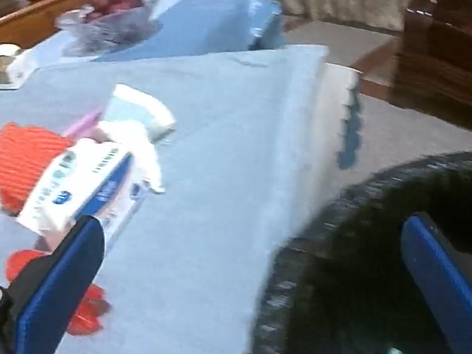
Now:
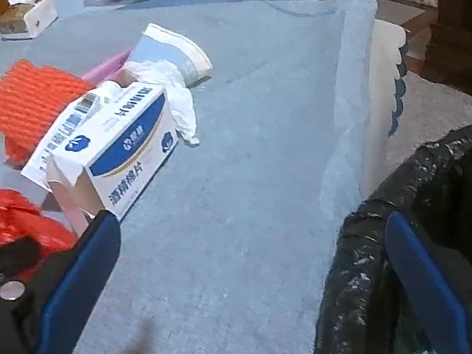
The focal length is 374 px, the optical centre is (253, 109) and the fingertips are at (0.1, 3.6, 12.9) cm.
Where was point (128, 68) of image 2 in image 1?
[101, 127]
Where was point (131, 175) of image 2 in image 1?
[107, 221]
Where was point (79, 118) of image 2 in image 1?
[62, 173]
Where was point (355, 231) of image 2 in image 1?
[283, 262]
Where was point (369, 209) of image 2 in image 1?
[293, 244]
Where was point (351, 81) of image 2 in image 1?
[292, 130]
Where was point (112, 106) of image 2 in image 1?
[89, 165]
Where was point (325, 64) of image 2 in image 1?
[273, 114]
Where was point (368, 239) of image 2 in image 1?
[291, 269]
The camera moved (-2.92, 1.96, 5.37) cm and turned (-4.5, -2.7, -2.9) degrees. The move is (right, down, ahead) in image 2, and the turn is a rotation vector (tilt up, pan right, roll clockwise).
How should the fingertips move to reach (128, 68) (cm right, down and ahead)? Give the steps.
Same point in image 1: (101, 127)
Lens distortion: too large to triangulate
Depth by eye ~ 33.8 cm
Right of the camera ~ -11.8 cm
Down from the camera ~ -3.9 cm
From the fingertips = (right, down, depth) - fingertips = (-11.8, -3.9, 33.8) - (0.1, 3.6, 12.9) = (-11.9, -7.5, 20.9) cm
Between the fingers? no
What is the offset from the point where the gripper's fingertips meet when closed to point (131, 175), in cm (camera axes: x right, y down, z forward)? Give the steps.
Same point in image 1: (107, 221)
Lens distortion: too large to triangulate
Depth by eye ~ 25.0 cm
Right of the camera ~ -8.6 cm
Down from the camera ~ 4.6 cm
From the fingertips = (right, down, depth) - fingertips = (-8.6, 4.6, 25.0) - (0.1, 3.6, 12.9) = (-8.7, 1.0, 12.1) cm
Between the fingers? no
